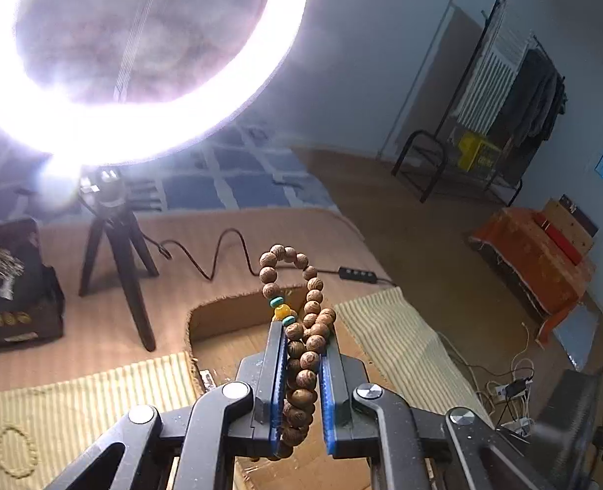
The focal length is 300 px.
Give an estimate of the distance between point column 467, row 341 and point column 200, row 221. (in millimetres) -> Around 983mm
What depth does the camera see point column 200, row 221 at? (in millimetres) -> Around 499mm
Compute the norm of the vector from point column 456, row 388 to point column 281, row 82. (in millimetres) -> Around 1578mm
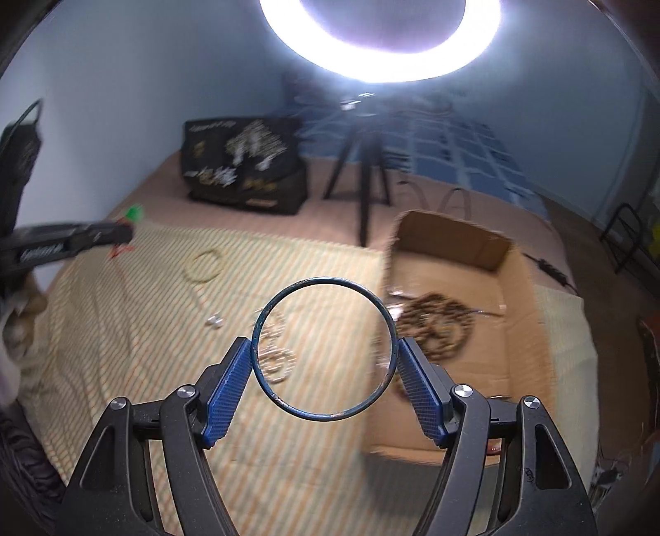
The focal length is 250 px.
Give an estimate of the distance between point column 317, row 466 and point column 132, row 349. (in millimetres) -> Around 243mm
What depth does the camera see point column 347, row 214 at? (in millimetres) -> Around 390mm
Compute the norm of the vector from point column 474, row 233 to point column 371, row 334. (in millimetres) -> Around 181mm
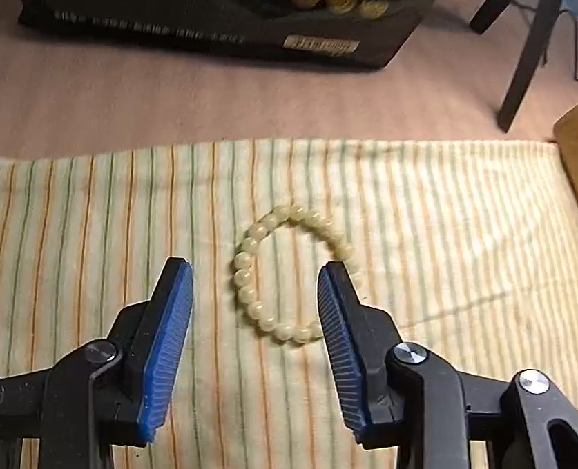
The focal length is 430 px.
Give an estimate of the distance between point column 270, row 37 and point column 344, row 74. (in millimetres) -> Around 58mm
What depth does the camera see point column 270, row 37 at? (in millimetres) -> Around 213mm
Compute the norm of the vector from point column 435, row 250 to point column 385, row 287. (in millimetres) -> Around 39mm
